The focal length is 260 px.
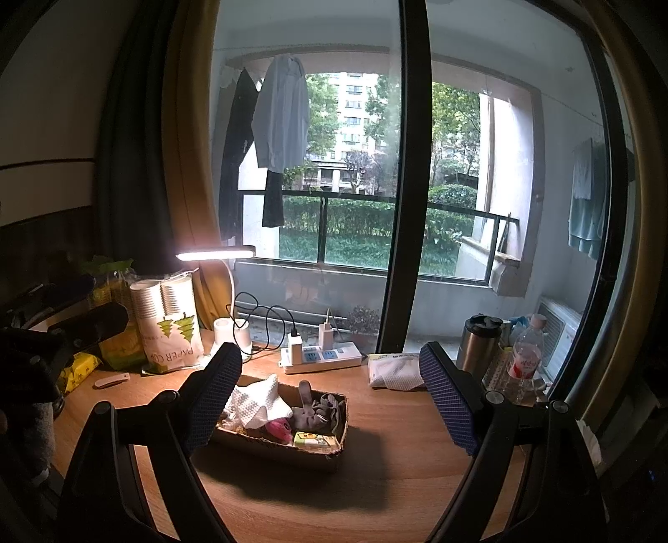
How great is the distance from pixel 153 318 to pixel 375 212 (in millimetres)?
613

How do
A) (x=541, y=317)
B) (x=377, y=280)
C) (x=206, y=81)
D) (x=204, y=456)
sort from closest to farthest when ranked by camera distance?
1. (x=204, y=456)
2. (x=541, y=317)
3. (x=206, y=81)
4. (x=377, y=280)

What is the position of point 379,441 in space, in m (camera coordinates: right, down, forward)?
(0.087, 0.299, 0.379)

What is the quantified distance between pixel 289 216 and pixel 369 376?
49.2 centimetres

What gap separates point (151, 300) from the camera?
43.1 cm

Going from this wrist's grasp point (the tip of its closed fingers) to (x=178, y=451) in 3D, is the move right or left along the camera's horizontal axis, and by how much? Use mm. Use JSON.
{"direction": "left", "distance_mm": 42}

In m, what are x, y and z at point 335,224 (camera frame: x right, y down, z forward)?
(0.015, -0.137, 0.724)

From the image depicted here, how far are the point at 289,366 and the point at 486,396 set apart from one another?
529 millimetres

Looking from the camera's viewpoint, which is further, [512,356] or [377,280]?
[377,280]

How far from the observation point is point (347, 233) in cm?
72.3

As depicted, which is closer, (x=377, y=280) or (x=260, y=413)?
(x=260, y=413)

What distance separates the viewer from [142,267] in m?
0.522

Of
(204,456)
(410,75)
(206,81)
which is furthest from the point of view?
(410,75)

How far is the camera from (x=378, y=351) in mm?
724

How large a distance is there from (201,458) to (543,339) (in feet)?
2.081

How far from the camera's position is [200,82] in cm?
41.8

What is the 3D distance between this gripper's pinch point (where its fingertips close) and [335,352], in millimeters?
506

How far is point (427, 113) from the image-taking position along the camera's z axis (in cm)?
52.3

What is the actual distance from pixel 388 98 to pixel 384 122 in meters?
0.078

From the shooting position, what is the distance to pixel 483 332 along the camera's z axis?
45.0 cm

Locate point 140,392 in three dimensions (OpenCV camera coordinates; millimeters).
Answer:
(-407, 255, 394)

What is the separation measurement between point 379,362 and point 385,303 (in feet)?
0.635

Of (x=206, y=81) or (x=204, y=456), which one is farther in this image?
(x=206, y=81)

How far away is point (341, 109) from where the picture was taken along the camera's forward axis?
0.625 meters

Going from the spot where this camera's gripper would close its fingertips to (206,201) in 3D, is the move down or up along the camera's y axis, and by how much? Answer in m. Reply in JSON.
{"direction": "up", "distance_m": 0.201}

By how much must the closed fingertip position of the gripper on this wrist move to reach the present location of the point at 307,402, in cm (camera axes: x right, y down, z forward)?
(-4.0, 18.8, 27.4)

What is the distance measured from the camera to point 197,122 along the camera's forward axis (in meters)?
0.450
